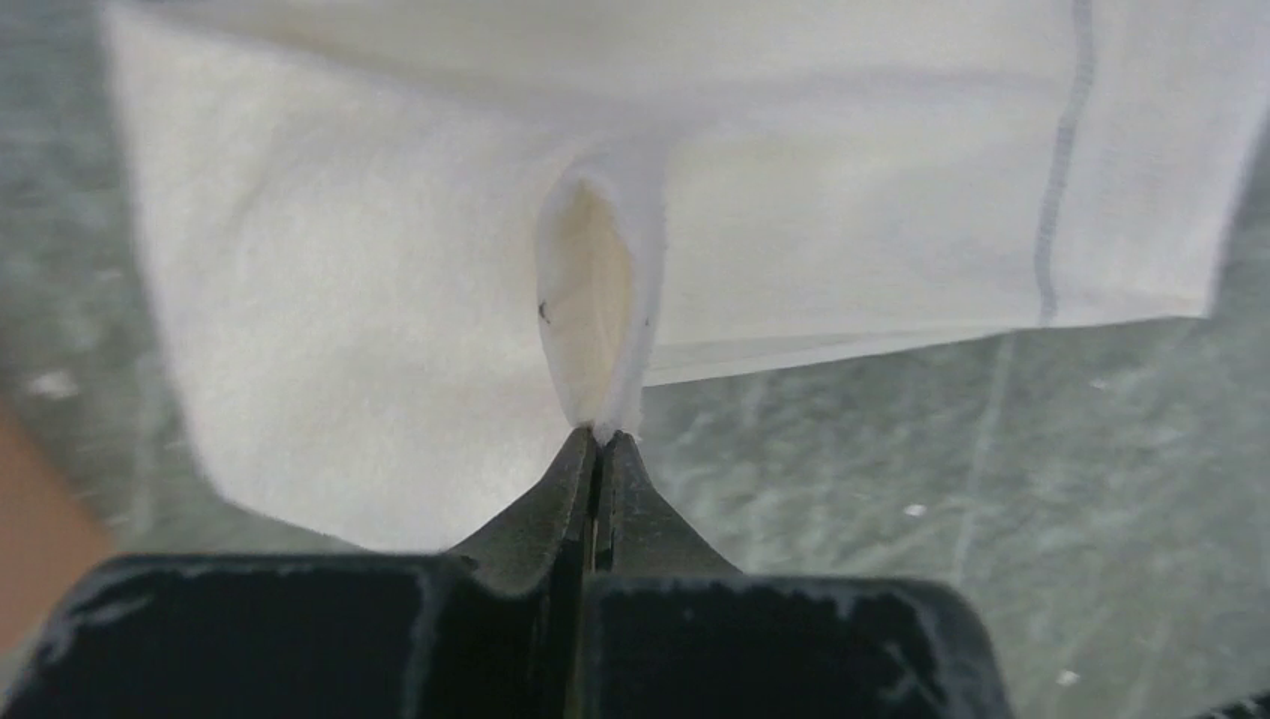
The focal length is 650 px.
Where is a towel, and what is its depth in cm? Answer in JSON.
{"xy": [500, 210], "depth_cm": 23.6}
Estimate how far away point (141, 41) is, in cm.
20.6
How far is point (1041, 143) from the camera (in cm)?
24.5
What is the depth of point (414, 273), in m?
0.242
